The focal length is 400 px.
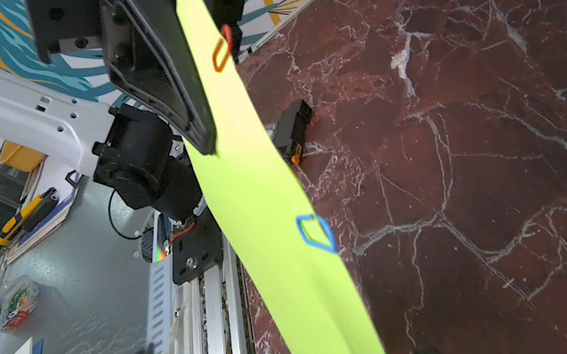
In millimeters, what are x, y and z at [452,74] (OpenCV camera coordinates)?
(166, -95, 386)

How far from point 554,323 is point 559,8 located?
0.836ft

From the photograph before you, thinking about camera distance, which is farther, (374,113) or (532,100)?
(374,113)

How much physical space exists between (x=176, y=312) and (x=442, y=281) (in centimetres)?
29.1

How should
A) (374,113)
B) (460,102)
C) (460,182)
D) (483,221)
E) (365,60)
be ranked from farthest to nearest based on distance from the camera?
(365,60) → (374,113) → (460,102) → (460,182) → (483,221)

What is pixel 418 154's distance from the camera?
371mm

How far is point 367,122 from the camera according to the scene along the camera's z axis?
1.397ft

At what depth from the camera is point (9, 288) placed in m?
0.667

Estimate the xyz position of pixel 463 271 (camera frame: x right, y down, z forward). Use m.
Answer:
(0.134, 0.064, 0.305)

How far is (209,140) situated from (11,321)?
692 millimetres

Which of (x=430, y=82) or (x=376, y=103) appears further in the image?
(x=376, y=103)

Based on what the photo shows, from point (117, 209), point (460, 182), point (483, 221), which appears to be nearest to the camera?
point (483, 221)

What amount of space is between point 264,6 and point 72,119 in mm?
407

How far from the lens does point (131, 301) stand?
52.2 centimetres

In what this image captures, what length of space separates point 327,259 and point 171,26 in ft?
0.330

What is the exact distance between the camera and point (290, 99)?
1.723ft

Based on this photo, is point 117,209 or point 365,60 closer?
point 365,60

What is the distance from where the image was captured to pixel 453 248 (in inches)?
12.49

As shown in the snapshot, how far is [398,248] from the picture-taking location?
1.130ft

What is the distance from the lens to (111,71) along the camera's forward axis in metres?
0.185

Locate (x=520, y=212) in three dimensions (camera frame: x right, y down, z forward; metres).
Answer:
(0.174, 0.023, 0.298)

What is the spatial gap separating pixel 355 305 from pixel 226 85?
7.4 cm

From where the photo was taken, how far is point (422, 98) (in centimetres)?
39.6
